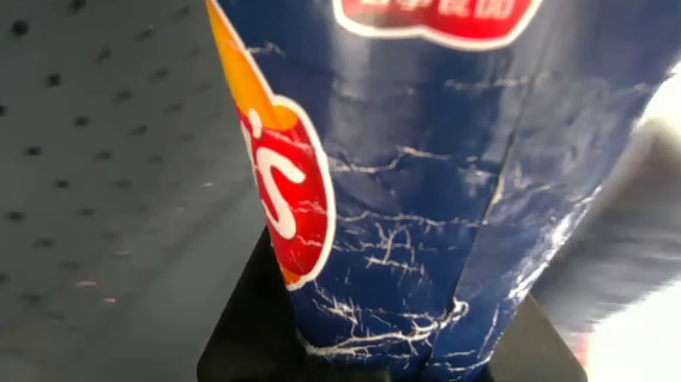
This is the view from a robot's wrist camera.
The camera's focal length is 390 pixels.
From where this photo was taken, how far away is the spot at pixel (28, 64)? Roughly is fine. 16 centimeters
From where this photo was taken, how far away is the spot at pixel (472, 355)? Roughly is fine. 7 centimeters
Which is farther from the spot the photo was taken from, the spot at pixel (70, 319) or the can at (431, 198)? the spot at pixel (70, 319)
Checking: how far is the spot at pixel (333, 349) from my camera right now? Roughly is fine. 7 centimeters
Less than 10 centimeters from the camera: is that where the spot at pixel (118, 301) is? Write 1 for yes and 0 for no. 0
